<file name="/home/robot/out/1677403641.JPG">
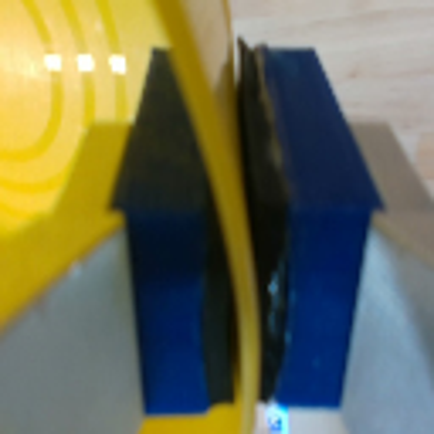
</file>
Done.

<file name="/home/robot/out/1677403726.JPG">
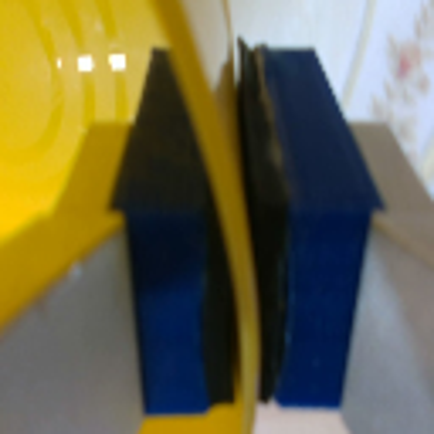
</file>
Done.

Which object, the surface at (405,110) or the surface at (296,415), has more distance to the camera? The surface at (296,415).
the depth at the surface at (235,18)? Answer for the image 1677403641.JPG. Roughly 28 cm.
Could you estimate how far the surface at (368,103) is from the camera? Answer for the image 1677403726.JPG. The depth is 21 cm.
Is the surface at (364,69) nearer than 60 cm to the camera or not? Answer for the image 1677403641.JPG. Yes.
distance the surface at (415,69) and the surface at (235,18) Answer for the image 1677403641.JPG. approx 13 cm
